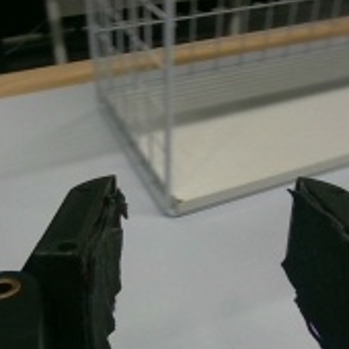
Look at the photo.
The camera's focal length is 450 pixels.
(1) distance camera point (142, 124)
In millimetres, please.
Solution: It's 349 mm away.
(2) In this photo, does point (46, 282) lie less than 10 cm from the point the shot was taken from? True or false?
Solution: True.
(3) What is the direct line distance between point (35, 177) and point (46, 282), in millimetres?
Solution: My estimate is 252 mm.
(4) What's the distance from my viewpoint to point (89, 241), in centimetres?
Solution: Around 7.9 cm.
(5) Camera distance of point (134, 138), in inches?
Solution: Depth: 13.0 in.
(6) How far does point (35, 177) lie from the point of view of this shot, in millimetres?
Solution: It's roughly 314 mm from the lens.
